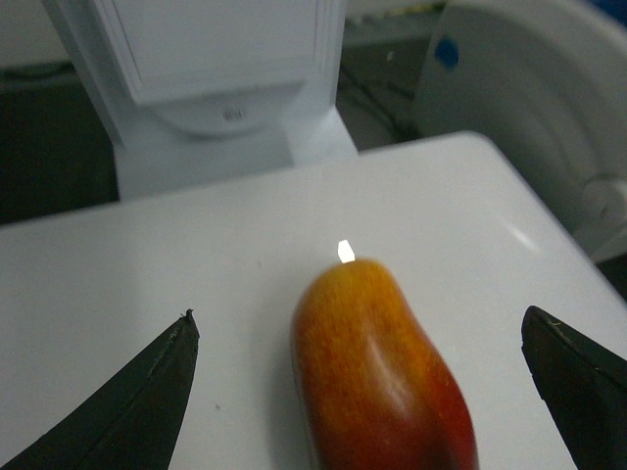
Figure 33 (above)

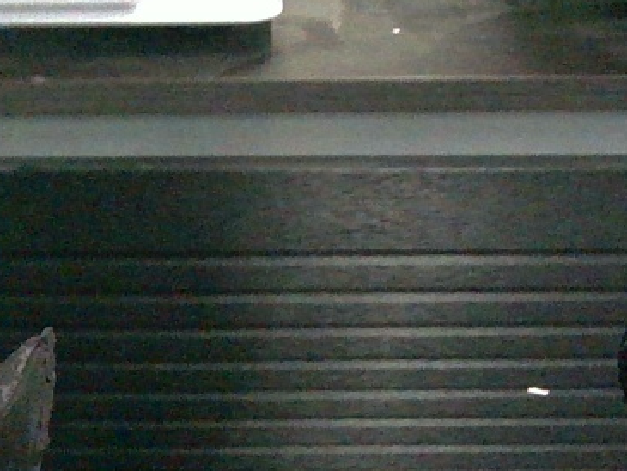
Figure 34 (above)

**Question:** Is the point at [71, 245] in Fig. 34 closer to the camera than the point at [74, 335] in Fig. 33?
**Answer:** No.

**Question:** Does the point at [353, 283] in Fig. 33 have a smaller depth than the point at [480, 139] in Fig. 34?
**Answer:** Yes.

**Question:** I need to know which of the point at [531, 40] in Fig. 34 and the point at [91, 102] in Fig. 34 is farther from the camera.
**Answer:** point at [531, 40] in Fig. 34

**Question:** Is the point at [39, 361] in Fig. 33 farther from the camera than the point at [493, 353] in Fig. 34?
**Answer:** No.

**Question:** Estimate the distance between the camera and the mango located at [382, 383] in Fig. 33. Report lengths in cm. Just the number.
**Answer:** 13.5

